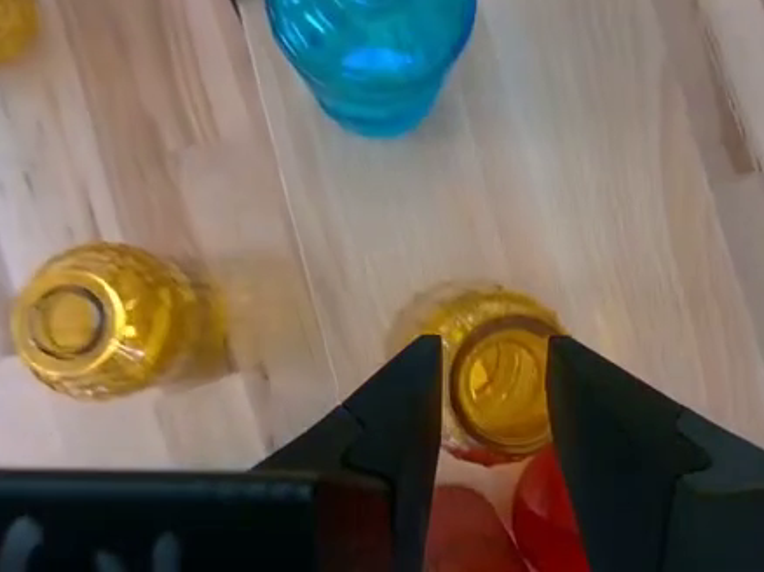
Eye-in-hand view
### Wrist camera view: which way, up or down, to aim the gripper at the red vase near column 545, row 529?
down

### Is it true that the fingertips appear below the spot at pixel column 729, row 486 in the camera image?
no

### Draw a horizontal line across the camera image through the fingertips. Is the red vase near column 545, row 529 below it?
yes

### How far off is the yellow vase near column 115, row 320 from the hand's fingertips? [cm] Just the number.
15.1

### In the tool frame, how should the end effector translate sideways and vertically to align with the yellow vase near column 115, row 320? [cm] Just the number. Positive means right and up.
[-12.6, -2.9]

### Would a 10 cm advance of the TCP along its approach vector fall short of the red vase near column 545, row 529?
no

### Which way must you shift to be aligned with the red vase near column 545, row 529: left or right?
right

